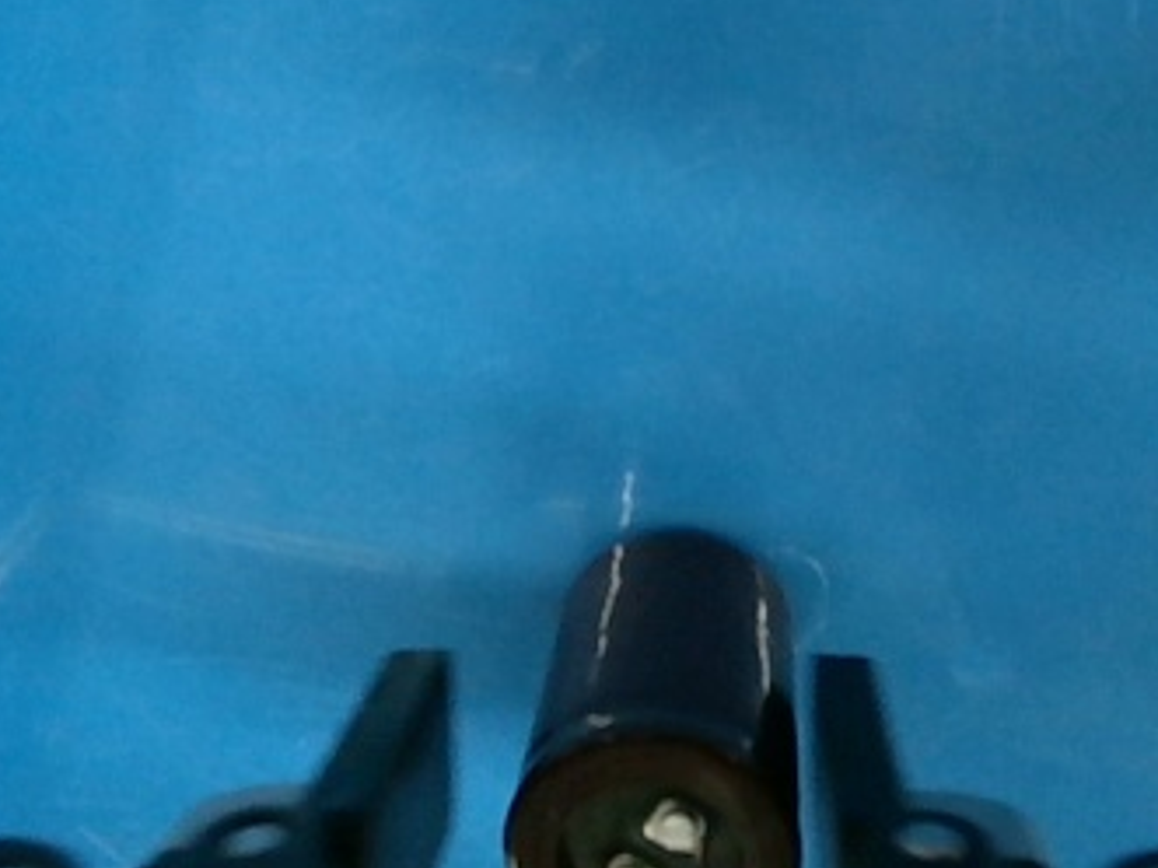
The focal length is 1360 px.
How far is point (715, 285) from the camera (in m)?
0.16
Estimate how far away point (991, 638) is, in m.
0.17
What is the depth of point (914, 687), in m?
0.18
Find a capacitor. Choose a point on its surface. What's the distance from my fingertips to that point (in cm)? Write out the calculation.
Where the fingertips would meet: pixel (625, 780), depth ~ 16.4 cm
Capacitor: pixel (655, 803), depth ~ 13.7 cm
Forward = object depth - fingertip depth = 13.7 - 16.4 = -2.7 cm
Right of the fingertips ~ 0.5 cm
Down from the fingertips ~ -0.8 cm
Straight-line distance = sqrt(forward**2 + right**2 + down**2) = sqrt((-2.7)**2 + 0.5**2 + (-0.8)**2) = 2.9 cm
